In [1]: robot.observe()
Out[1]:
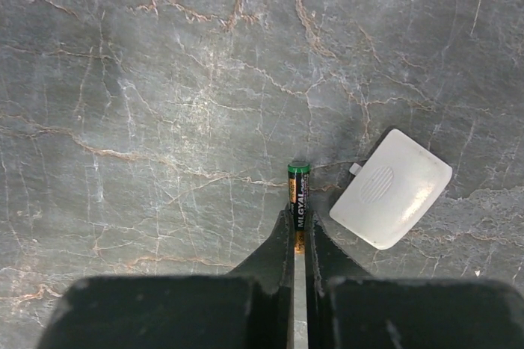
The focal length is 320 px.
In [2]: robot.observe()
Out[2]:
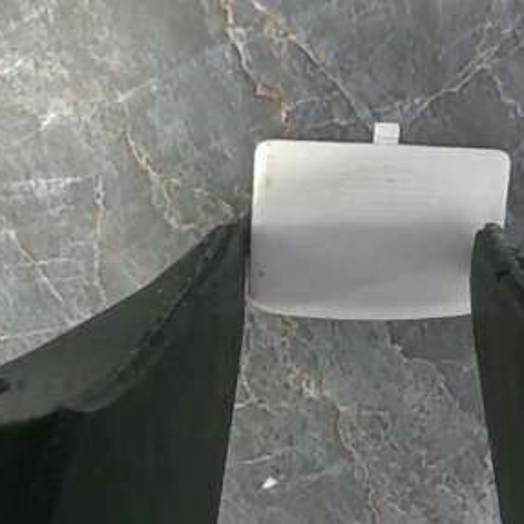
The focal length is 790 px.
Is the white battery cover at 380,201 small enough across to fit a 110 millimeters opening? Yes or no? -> yes
